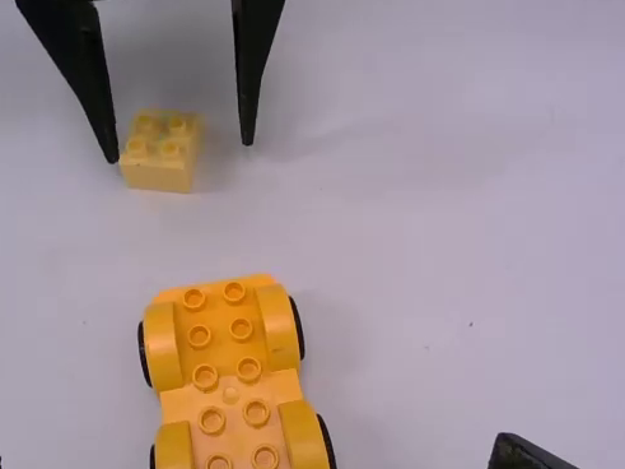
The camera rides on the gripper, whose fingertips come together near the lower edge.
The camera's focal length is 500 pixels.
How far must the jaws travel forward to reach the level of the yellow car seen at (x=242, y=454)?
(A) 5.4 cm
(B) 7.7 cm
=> (A)
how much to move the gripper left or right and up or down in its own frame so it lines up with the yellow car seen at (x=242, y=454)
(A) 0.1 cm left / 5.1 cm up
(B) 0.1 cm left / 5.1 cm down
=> (B)
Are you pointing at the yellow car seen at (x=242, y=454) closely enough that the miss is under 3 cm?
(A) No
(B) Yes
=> (A)
